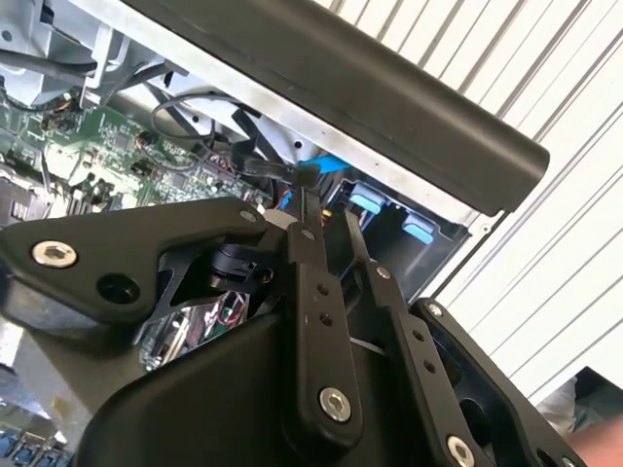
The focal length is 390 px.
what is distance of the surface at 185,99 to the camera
The distance between the lens and the surface at 185,99 is 24.0 cm.
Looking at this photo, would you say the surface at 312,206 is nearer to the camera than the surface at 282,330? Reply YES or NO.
NO
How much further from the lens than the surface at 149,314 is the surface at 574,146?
Compared with the surface at 149,314, the surface at 574,146 is farther from the lens by 24.6 cm.
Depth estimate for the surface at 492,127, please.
The estimated depth of the surface at 492,127 from the camera is 16.8 cm.
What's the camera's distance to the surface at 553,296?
The camera sees the surface at 553,296 at a depth of 37.8 cm.
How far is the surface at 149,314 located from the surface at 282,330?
The 3D distance between the surface at 149,314 and the surface at 282,330 comes to 2.9 cm.
